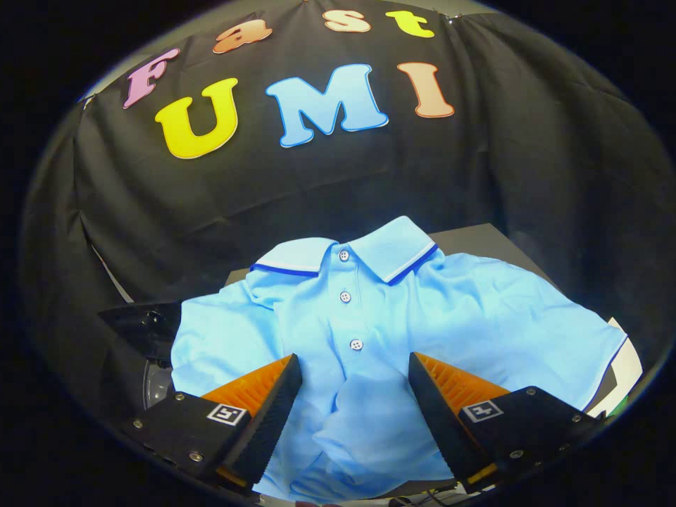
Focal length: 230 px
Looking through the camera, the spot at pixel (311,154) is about 68 cm away.
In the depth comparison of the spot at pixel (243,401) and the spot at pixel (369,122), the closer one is the spot at pixel (243,401).
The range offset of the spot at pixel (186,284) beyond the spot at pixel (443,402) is 71 cm.
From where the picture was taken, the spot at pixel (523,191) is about 60 cm away.
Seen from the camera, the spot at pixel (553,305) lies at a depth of 13 cm.
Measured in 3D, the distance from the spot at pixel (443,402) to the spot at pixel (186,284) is 98 cm.
